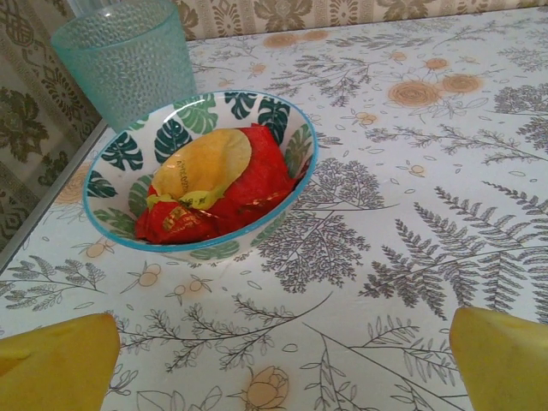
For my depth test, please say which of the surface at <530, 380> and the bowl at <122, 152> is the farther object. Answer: The bowl at <122, 152>.
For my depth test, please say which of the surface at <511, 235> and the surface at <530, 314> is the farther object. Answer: The surface at <511, 235>.
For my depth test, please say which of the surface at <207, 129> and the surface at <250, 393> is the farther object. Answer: The surface at <207, 129>.
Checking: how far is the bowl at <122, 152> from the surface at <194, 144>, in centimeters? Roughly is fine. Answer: 4 cm.
